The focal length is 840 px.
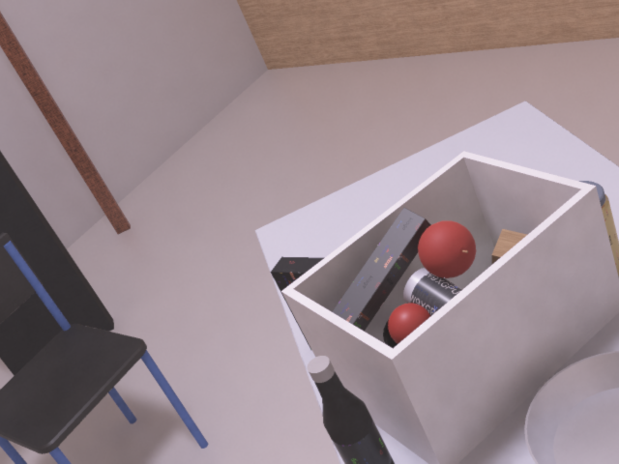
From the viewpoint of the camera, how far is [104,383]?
2.42 meters

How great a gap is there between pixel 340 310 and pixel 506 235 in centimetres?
28.6

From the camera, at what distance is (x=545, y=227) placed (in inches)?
43.28

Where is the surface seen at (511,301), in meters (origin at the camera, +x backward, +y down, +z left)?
(-1.098, 0.091, -0.264)

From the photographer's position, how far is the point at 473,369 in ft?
3.58

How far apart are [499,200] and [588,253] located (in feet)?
0.65

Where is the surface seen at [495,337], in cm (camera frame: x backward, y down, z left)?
(-110.0, 13.9, -24.5)

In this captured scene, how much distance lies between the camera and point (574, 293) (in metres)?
1.17

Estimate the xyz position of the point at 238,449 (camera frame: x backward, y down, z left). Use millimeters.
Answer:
(-2666, 695, 226)

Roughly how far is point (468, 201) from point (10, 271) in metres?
1.73

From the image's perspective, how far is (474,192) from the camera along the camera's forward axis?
135.8cm

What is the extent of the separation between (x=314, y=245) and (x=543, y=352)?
25.47 inches

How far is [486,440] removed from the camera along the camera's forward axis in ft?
3.73

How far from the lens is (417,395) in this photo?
41.25 inches

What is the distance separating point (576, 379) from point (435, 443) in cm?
21.3

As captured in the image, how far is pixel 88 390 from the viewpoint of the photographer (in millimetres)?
2423

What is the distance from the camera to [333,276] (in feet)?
4.08

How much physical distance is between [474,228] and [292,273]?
0.31m
